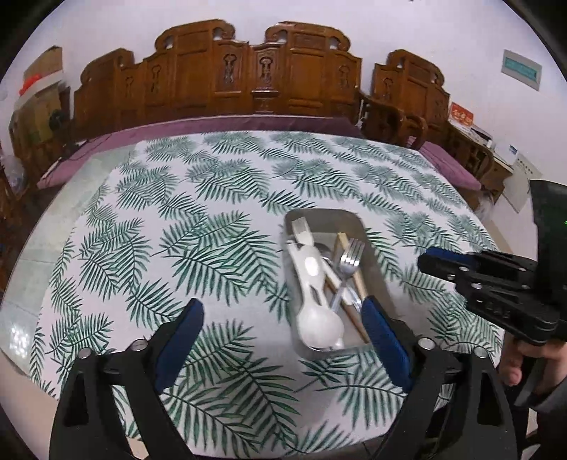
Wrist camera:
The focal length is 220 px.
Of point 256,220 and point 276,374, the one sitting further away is point 256,220.
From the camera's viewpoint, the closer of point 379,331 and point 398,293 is point 379,331.
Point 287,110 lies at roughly 116 centimetres from the camera.
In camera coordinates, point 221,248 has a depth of 34 centimetres.
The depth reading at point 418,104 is 111 centimetres.
